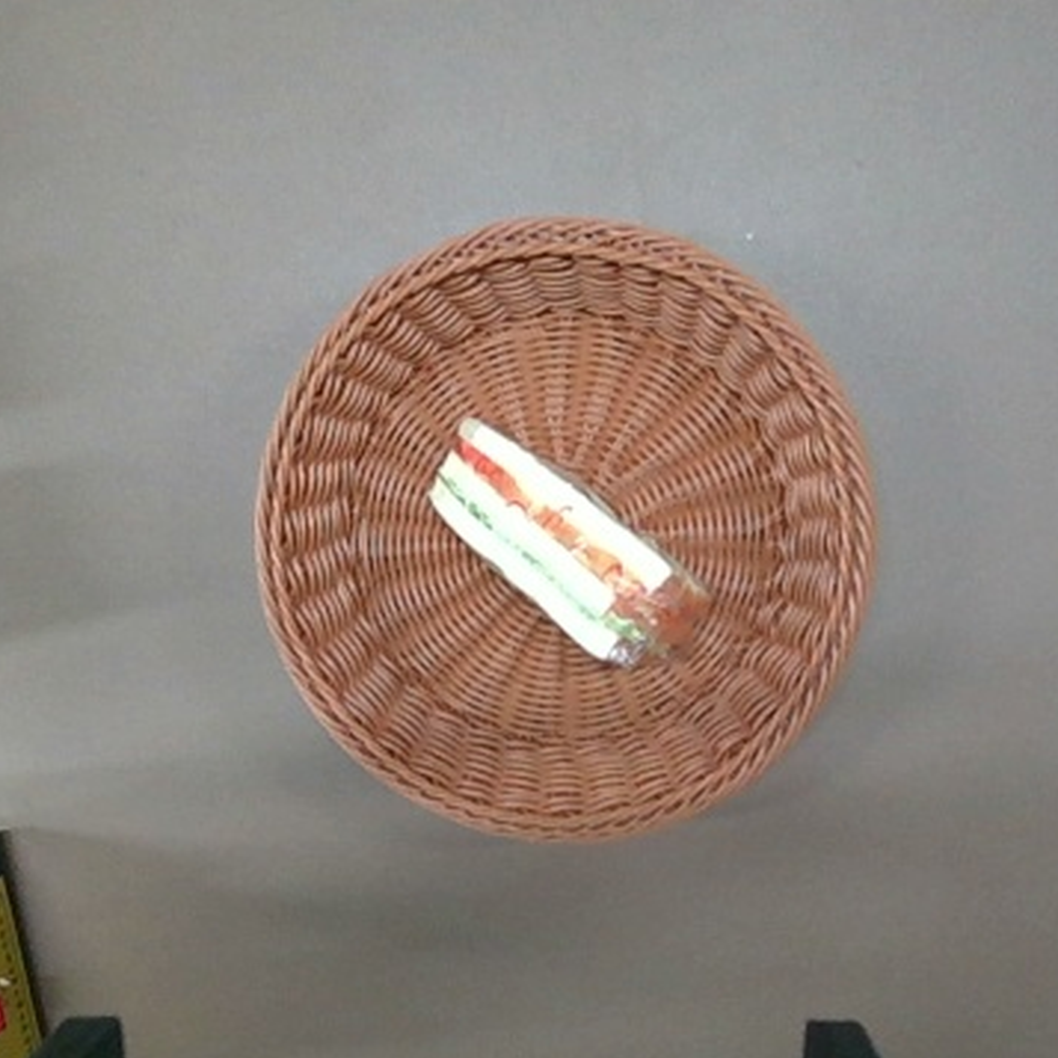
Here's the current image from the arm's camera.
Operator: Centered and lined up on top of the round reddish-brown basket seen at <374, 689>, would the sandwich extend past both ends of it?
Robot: No.
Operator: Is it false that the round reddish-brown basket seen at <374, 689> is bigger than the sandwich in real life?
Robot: No.
